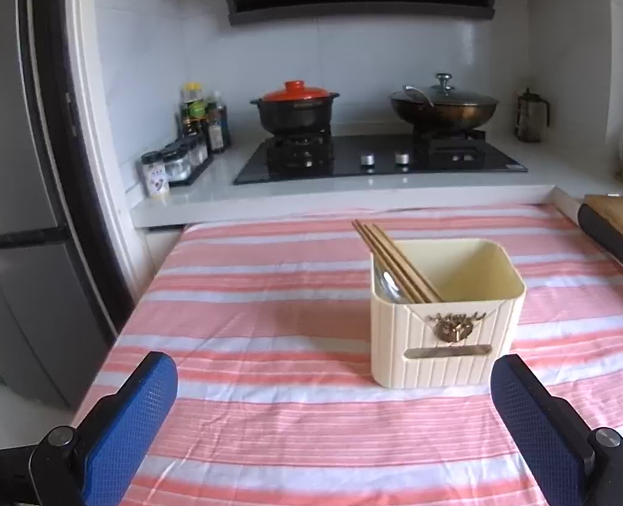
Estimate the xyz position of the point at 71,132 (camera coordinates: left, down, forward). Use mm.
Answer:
(515, -252, 651)

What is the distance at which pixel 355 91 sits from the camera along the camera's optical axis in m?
1.194

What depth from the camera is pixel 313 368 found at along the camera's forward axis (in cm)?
43.2

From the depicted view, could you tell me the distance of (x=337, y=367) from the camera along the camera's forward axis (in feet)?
1.413

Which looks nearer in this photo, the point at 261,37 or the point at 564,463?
the point at 564,463

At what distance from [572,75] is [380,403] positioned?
1.096 metres

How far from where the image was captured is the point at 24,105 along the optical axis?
0.628 metres

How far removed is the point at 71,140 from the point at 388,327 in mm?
736

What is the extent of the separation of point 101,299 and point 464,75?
1.339m

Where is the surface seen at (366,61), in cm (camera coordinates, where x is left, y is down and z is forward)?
(-17.8, -64.6, 114.1)

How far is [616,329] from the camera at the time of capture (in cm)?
39.8

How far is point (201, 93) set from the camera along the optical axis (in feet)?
3.783

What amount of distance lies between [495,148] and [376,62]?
0.493 m

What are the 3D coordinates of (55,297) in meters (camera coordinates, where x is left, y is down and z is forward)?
(0.736, 0.127, 0.887)

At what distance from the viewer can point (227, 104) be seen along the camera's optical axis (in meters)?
1.225

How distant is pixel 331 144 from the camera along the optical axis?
3.448 feet

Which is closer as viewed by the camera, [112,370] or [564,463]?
[564,463]

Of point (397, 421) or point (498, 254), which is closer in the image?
point (397, 421)

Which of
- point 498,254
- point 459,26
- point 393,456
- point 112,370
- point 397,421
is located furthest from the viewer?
point 459,26

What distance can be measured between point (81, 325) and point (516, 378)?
44.16 inches

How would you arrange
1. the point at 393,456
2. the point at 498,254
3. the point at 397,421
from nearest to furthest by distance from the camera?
the point at 393,456 → the point at 397,421 → the point at 498,254

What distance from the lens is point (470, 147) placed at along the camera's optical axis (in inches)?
36.40

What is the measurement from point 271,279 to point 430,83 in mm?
964
